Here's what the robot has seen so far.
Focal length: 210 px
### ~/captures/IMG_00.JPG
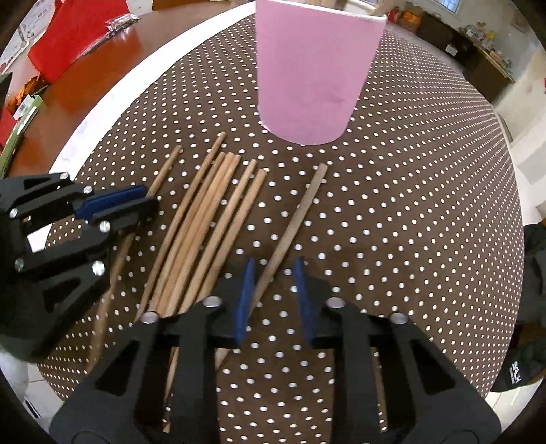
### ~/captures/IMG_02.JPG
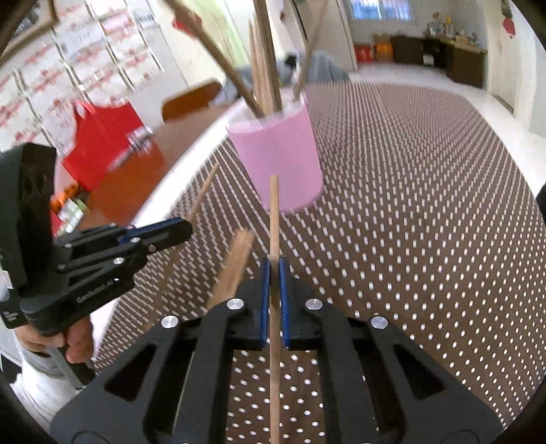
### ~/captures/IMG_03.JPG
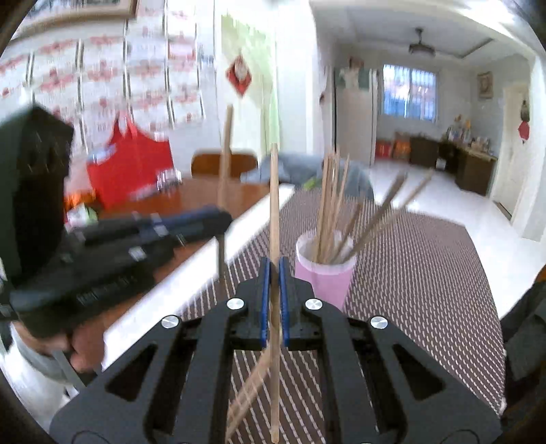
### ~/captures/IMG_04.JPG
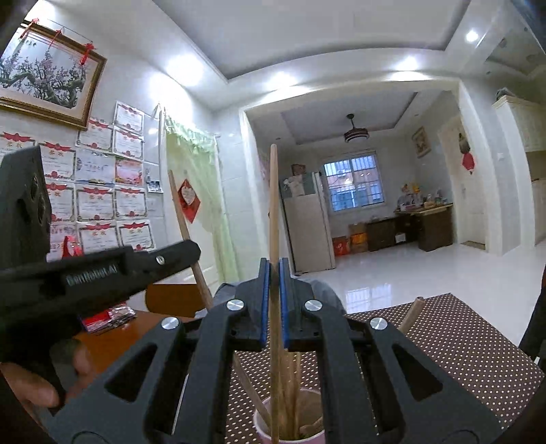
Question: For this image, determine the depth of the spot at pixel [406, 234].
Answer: 3.780 m

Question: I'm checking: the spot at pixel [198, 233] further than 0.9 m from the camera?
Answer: yep

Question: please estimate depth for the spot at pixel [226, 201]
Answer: 2.399 m

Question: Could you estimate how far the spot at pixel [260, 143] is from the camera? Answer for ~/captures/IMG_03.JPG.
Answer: 2.406 m

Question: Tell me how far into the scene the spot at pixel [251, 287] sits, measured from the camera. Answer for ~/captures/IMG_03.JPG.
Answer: 0.098 m

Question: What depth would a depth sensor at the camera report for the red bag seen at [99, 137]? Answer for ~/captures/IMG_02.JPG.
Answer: 0.668 m

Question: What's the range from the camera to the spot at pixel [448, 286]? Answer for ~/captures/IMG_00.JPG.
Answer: 0.130 m

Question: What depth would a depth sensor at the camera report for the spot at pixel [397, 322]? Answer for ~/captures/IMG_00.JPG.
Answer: 0.065 m

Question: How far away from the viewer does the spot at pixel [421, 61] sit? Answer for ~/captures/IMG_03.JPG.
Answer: 2.567 m

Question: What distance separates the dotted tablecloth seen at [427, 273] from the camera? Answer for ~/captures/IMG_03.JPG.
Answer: 0.369 m

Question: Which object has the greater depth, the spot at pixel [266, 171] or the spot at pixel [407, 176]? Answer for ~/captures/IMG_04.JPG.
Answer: the spot at pixel [407, 176]

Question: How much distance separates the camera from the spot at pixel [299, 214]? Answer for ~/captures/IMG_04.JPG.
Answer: 3.743 m

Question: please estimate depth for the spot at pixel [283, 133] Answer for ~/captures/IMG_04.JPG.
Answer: 3.390 m

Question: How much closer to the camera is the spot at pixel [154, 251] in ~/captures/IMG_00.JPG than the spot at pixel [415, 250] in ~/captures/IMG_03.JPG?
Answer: 0.294 m

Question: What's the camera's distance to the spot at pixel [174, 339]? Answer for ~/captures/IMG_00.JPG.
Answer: 0.063 m

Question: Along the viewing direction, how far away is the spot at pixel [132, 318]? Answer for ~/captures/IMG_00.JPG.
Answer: 0.127 m

